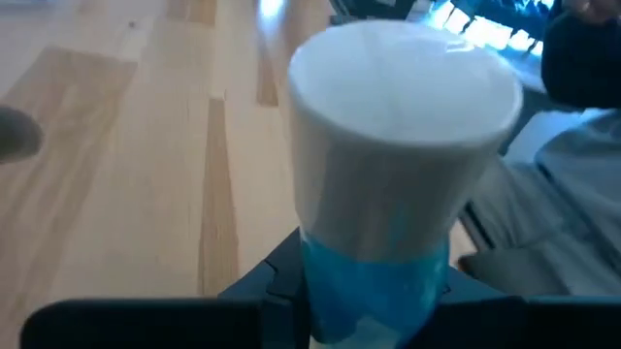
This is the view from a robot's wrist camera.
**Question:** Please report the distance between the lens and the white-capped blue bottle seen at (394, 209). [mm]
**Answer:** 46

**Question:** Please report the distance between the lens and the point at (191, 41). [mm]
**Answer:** 229

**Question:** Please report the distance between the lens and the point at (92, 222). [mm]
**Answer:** 116

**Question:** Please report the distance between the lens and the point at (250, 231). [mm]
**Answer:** 134

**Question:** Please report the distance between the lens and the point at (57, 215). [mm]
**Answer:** 114

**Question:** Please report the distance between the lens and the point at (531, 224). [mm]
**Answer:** 528

